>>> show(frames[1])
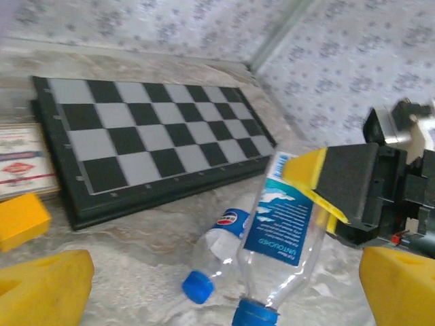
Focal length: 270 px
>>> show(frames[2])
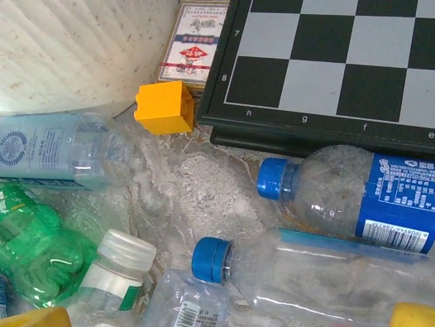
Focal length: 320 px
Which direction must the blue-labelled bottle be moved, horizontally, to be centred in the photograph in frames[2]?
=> left
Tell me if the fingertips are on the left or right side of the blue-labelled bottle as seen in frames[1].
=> left
